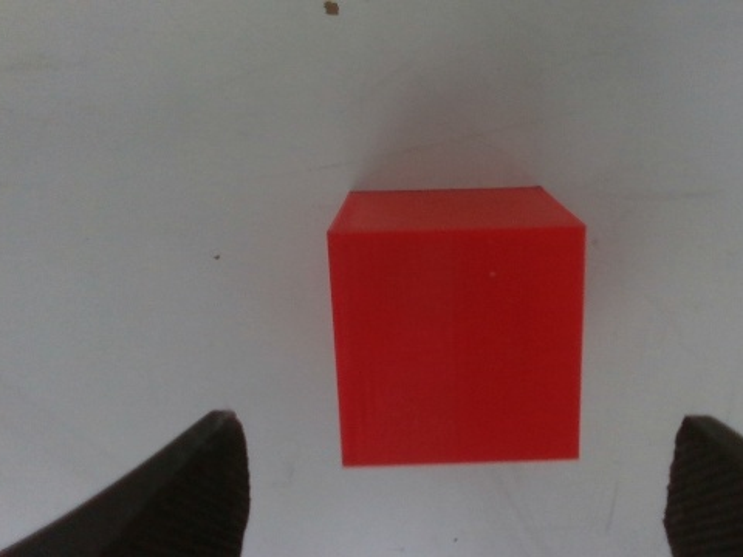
**lateral/vertical alignment correction for the red cube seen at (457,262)
Reply in plain English.**
1 mm to the right and 32 mm up in the end effector's frame.

**Along the direction of approach, how far does the red cube lie ahead of the tips? Reply in plain English.**
Roughly 17 mm ahead of the tips.

